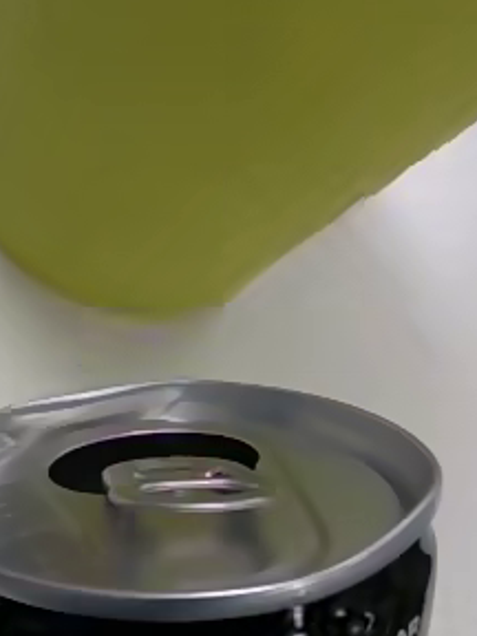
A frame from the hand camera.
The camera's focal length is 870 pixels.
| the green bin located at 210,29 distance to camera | 22.5 centimeters |
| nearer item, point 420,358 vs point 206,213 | point 206,213 |
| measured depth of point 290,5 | 21.1 centimeters |
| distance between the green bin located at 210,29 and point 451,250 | 28.9 centimeters |
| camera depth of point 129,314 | 37.3 centimeters |
